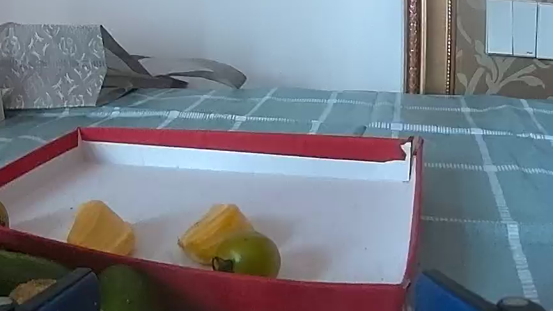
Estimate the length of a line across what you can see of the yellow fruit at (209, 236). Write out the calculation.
True span ≈ 4.0 cm
Endpoints: (187, 255), (240, 211)
Apparent span = √((240 - 187)² + (255 - 211)²) = 69 px
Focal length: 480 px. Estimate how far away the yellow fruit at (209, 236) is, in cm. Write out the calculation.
Distance = focal length × true span / apparent span = 480 × 4.0 / 69 = 27.8 cm
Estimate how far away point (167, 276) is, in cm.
22.1
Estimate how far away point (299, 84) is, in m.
0.872
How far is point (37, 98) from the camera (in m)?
0.648
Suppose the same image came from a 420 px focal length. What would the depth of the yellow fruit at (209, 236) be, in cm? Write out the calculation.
Distance = focal length × true span / apparent span = 420 × 4.0 / 69 = 24.3 cm
